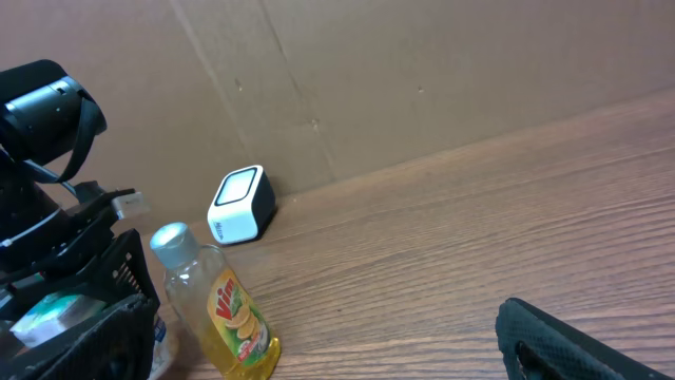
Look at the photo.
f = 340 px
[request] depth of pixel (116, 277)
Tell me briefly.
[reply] I'd say 28.3 cm.
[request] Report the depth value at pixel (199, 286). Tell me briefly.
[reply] 27.5 cm.
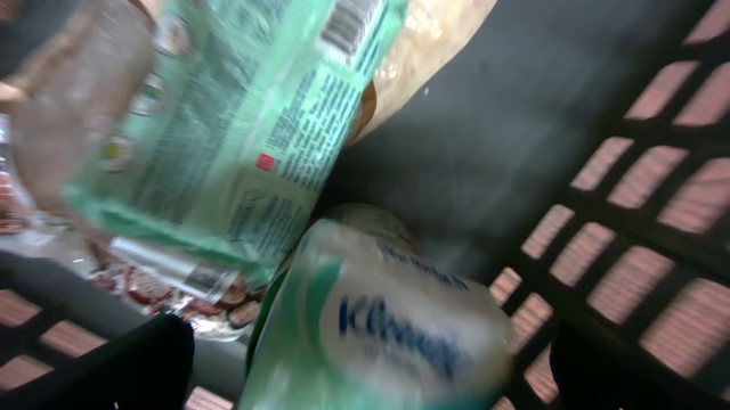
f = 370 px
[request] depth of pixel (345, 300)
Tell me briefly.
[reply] I'd say 7.5 cm.
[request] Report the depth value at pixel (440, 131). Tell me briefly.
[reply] 17.5 cm.
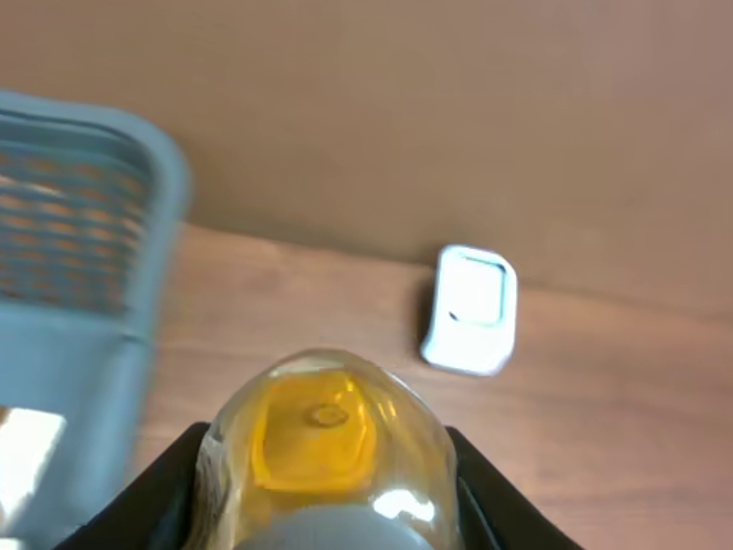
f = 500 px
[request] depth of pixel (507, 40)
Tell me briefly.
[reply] I'd say 44.0 cm.
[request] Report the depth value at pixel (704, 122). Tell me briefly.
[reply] 50.4 cm.
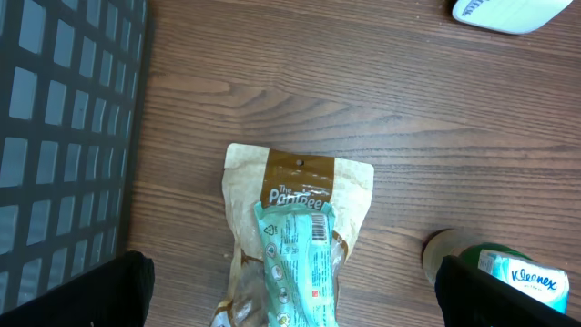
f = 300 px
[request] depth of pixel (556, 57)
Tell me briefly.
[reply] I'd say 31.1 cm.
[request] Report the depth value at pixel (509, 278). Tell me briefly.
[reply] 20.2 cm.
